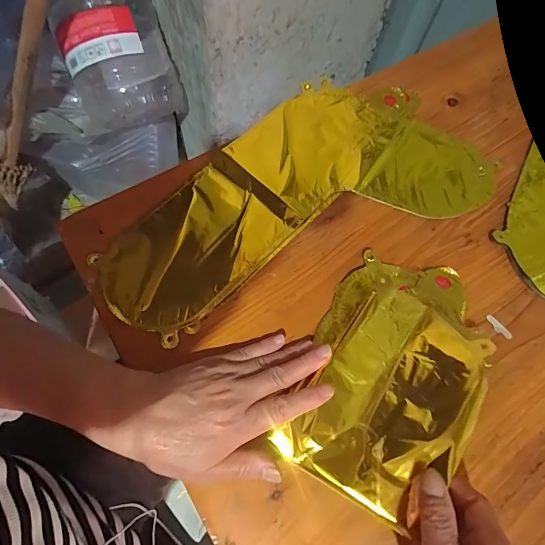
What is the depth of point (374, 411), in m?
0.280
